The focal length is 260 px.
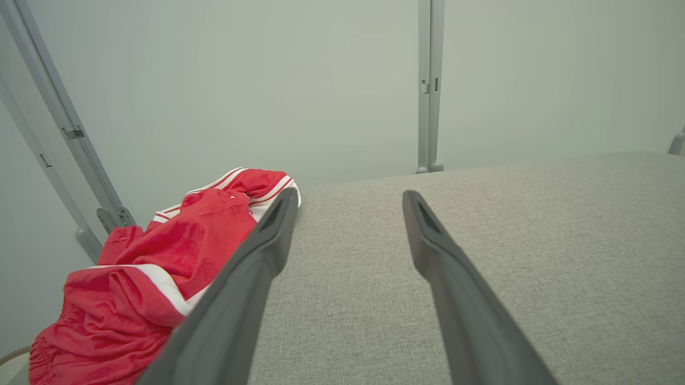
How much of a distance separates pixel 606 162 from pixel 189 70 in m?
0.907

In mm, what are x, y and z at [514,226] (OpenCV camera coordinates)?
(205, 51, 307)

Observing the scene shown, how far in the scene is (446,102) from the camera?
0.728m

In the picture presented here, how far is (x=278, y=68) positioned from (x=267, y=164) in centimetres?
26.3

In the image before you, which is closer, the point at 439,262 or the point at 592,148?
the point at 439,262

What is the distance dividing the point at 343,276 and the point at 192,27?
0.674 metres

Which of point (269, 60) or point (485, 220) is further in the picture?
point (269, 60)

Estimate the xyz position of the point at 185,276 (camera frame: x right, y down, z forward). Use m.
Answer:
(-0.147, 0.088, 0.244)

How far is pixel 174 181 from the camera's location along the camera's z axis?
76.6 cm

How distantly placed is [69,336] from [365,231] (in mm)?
292

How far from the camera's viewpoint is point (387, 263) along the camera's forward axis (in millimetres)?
280

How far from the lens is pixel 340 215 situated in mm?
373

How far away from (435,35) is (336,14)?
254 millimetres

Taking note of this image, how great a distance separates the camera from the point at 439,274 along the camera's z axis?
0.072m

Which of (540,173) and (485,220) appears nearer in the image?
(485,220)

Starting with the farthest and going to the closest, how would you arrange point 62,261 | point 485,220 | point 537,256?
point 62,261, point 485,220, point 537,256

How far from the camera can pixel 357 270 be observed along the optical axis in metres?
0.277

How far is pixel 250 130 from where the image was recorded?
717 mm

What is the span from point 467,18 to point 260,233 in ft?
2.570

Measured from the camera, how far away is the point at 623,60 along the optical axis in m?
0.705

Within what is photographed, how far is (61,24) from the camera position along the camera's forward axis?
0.576 metres

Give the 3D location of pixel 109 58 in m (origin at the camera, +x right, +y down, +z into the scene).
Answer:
(-0.571, -0.313, 0.618)

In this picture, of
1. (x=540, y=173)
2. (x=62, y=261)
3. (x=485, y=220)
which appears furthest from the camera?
(x=62, y=261)
